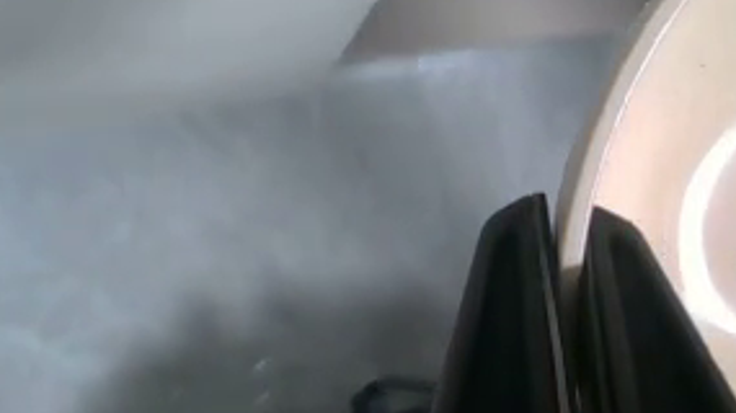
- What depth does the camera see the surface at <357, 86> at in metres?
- 0.808 meters
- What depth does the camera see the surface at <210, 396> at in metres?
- 0.733 meters
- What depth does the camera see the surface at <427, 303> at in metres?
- 0.790 meters
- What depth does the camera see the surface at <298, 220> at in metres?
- 0.776 meters
